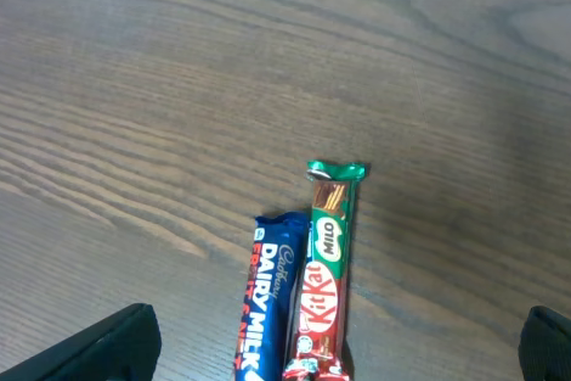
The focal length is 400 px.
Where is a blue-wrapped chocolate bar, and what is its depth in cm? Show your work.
Position in the image: (282, 230)
Edges: (243, 305), (292, 313)
Size in the image = √((292 - 243)² + (313 - 305)²) = 50 px
Real size ≈ 3.0 cm
Distance = focal length × real size / size in the image = 400 × 3.0 / 50 = 24.0 cm
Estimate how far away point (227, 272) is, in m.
0.266
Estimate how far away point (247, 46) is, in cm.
32.7
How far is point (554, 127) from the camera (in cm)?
28.1
